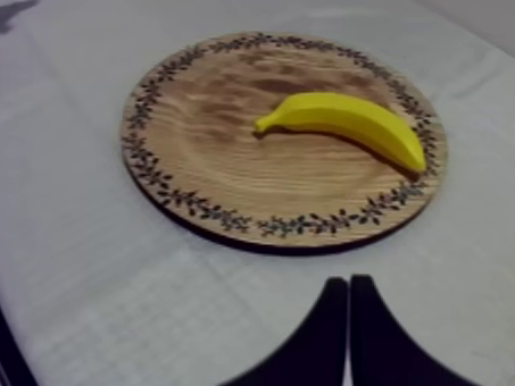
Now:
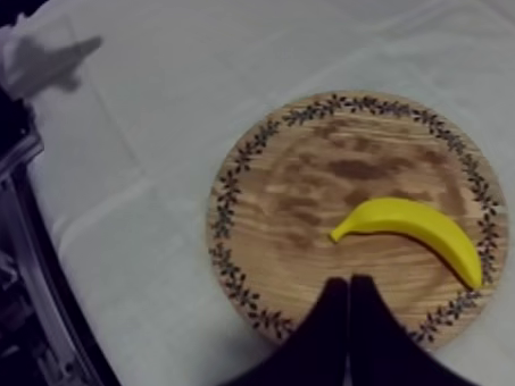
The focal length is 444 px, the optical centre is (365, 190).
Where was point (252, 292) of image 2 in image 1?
[165, 173]
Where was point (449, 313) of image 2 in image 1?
[394, 200]
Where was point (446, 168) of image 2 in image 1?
[373, 89]
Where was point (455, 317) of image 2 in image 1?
[401, 203]
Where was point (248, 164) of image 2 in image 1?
[171, 76]
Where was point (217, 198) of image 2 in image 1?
[136, 99]
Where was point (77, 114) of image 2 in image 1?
[5, 47]
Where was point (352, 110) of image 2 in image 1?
[278, 45]
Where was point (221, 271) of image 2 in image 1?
[131, 155]
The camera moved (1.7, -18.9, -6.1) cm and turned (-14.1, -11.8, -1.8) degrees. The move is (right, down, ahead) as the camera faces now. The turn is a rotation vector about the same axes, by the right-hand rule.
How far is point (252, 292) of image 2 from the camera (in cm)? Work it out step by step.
Match in image 1: (165, 173)
Lens distortion: too large to triangulate
Estimated depth ≈ 38.8 cm
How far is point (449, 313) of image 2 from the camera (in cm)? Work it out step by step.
Match in image 1: (394, 200)
Lens distortion: too large to triangulate
Estimated depth ≈ 39.2 cm
